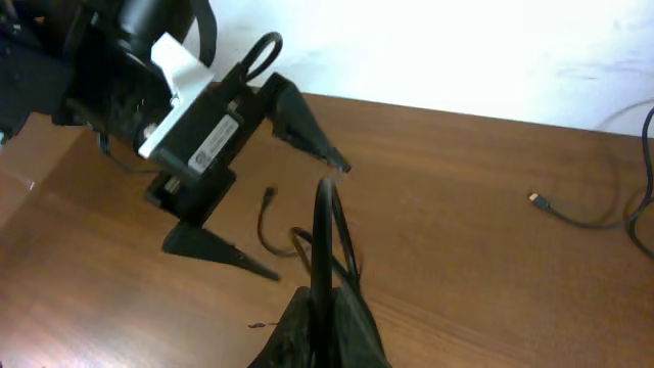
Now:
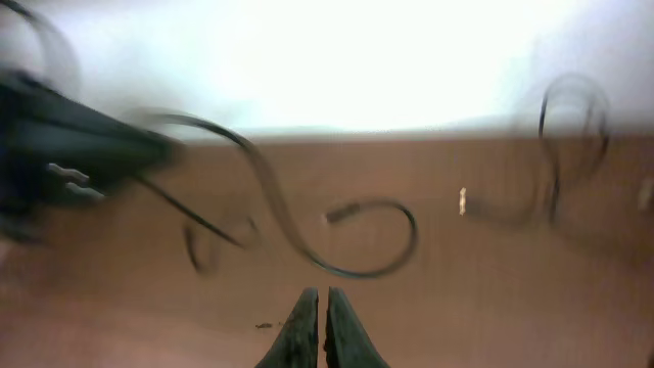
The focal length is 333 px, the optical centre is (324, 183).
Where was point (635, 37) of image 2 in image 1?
out of view
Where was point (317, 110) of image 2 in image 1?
[393, 76]
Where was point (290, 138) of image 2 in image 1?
[355, 101]
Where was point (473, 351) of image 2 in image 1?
[524, 343]
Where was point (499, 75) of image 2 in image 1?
[609, 68]
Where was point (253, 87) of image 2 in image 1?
[334, 39]
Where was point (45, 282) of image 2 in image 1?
[91, 199]
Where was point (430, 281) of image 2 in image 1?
[487, 268]
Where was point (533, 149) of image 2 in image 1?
[619, 156]
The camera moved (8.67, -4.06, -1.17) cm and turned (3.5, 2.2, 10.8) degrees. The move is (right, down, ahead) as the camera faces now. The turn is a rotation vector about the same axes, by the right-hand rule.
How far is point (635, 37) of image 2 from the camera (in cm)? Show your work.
In image 1: out of view, so can't triangulate
Depth by eye ≈ 43.3 cm
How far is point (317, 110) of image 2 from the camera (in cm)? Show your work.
In image 1: (393, 76)
Lens distortion: small
With the camera's turn undone = (393, 76) rotated by (-3.5, -2.2, -10.8) degrees = (360, 89)
Shift in x = 360 - 317 = 43 px
Pixels from centre = 360 - 324 = 36 px
Depth = (focal length × move right - pixels from centre × move ahead) / shift = (333 × 8.67 - 36 × (-1.17)) / 43 = (2887.11 - (-42.12)) / 43 = 2929.23 / 43 = 68.1 cm
